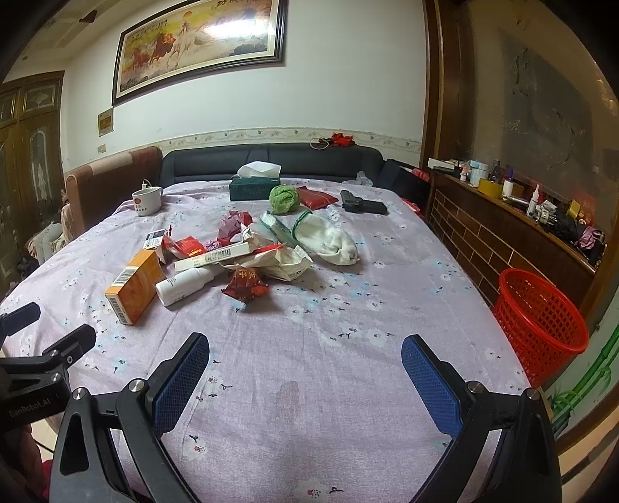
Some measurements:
Which direction should a lid resting on the white bottle near (186, 285) be shifted in the image to cover the white sock near (328, 240) instead, left or right? Format: JSON
Answer: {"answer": "right"}
If I push the white bottle near (186, 285) from its right side, will it move toward the centre or away from the centre of the photo? Format: JSON
Answer: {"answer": "away from the centre"}
If a grasp were aimed at the exact centre of this view, on which side of the orange box near (136, 285) would the gripper close, left or right? Format: JSON
Answer: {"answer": "right"}
